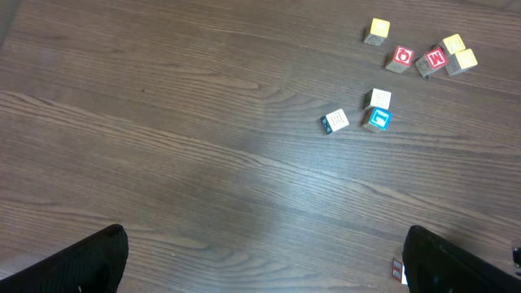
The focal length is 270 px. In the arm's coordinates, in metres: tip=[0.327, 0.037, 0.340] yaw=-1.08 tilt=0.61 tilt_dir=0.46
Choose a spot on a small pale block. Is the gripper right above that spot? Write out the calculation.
Small pale block: at (334, 121)
Spot straight below the gripper: (255, 199)
Offset right in the picture ≈ 0.125 m
Offset up in the picture ≈ 0.126 m
Picture right, in the arm's axes = (cos(yaw), sin(yaw)) = (cos(-1.08), sin(-1.08)) = (0.471, -0.882)
Picture up, in the arm's axes = (-sin(yaw), cos(yaw)) = (0.882, 0.471)
Move = offset right × picture right + offset up × picture up = 0.125 × (0.471, -0.882) + 0.126 × (0.882, 0.471) = (0.170, -0.051) m
New position = tip + move = (0.327, 0.037) + (0.170, -0.051) = (0.497, -0.014) m
Length of the move = √(0.170² + (-0.051)²) = 0.177 m
Lined up (within 0.02 m)? 0.177 ≥ 0.02, so no
